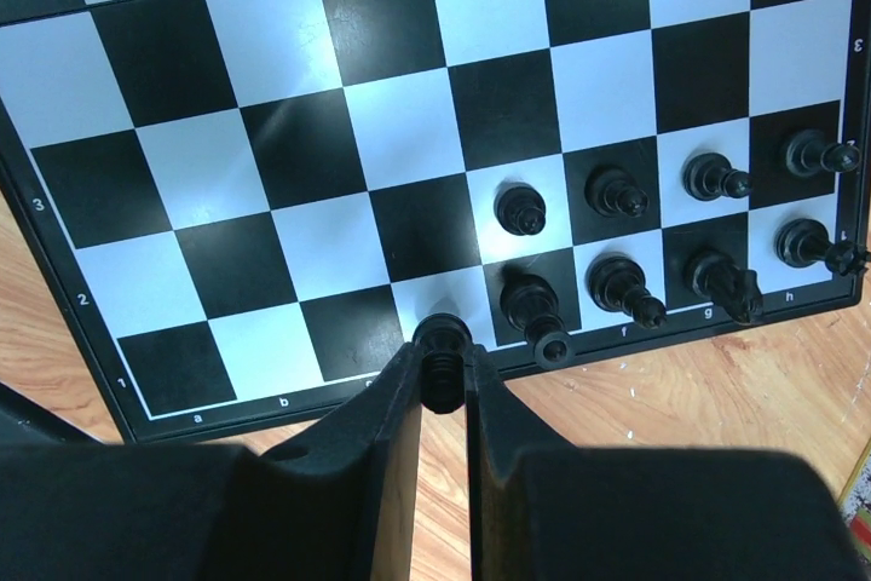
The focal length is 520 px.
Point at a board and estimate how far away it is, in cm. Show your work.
Pixel: (321, 121)
Edge pixels: (19, 220), (866, 220)
Apparent span = 866 - 19 = 847 px
True span ≈ 28.0 cm
Distance from the camera = focal length · true span / apparent span = 520 · 28.0 / 847 = 17.2 cm
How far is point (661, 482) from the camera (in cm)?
3.2
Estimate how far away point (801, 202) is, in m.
0.180
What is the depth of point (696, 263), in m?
0.179
